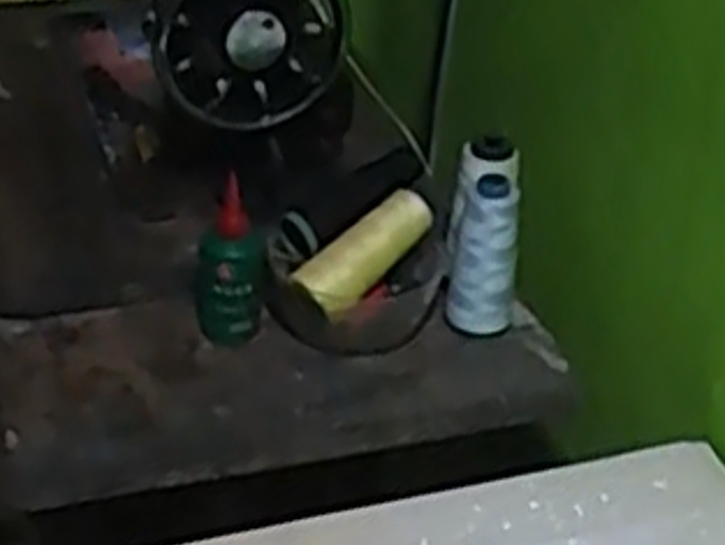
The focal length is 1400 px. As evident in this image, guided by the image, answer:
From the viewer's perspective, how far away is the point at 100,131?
1187 millimetres

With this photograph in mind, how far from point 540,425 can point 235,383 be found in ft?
0.68

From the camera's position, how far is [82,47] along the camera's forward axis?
1.29 metres

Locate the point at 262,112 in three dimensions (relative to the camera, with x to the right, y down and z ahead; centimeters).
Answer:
(-7.4, -11.9, 103.8)

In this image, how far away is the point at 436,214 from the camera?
39.32 inches

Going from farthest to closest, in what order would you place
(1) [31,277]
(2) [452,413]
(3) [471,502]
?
(1) [31,277]
(2) [452,413]
(3) [471,502]

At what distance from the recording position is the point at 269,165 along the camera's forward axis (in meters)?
1.10

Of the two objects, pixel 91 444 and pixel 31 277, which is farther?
pixel 31 277

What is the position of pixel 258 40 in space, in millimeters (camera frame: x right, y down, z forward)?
(-76, -168, 1011)

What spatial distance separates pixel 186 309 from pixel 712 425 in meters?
0.36

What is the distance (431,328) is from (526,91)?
0.772 feet

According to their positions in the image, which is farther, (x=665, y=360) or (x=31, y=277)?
(x=31, y=277)

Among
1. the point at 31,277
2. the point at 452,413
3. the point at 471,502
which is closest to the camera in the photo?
the point at 471,502

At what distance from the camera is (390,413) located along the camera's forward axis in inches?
36.08

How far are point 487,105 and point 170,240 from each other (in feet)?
0.93

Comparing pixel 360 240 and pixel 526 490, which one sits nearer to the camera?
pixel 526 490

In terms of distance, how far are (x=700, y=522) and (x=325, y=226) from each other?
0.33m

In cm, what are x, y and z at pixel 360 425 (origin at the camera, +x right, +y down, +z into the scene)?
(-0.2, 9.9, 91.3)

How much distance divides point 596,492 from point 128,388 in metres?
0.31

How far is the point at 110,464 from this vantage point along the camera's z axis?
864 mm

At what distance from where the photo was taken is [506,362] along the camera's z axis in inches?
39.02

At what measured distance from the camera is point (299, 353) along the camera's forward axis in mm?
963

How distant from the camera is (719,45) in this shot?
0.89 metres
